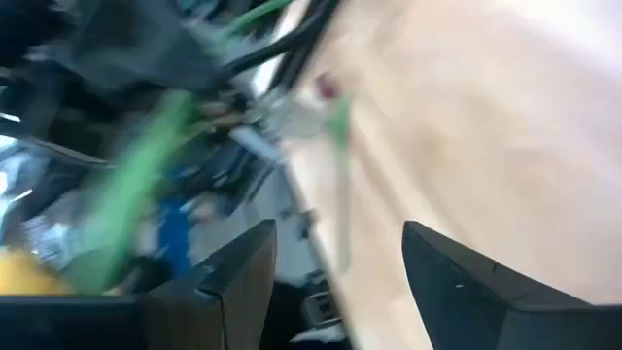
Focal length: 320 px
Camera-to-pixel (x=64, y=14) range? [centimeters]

approximately 15.5 cm

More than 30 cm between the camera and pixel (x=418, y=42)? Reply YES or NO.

YES

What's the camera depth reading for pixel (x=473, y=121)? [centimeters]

approximately 34.1 cm

